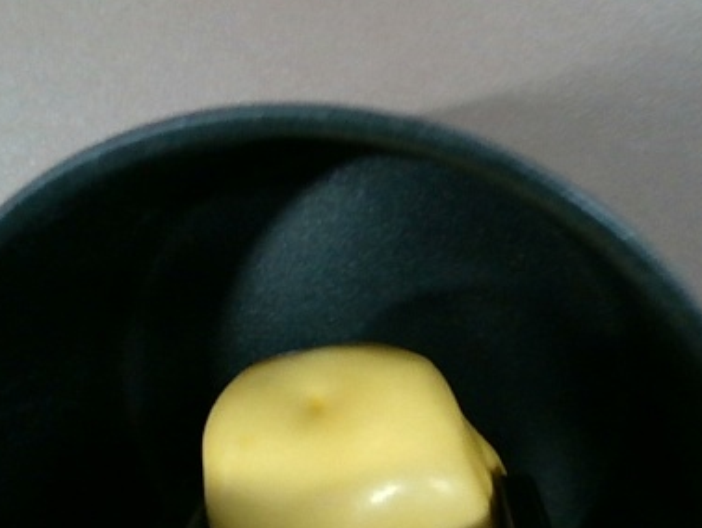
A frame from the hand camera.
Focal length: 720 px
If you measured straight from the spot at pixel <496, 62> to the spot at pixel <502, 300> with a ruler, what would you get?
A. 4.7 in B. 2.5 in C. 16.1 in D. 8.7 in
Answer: B
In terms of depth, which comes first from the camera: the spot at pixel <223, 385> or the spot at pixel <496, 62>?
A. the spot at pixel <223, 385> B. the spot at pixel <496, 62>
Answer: B
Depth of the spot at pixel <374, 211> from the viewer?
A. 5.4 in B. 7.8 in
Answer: B
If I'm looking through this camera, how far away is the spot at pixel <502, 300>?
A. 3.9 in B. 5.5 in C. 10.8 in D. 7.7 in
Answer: D
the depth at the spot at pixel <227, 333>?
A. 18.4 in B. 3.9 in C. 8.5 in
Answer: C
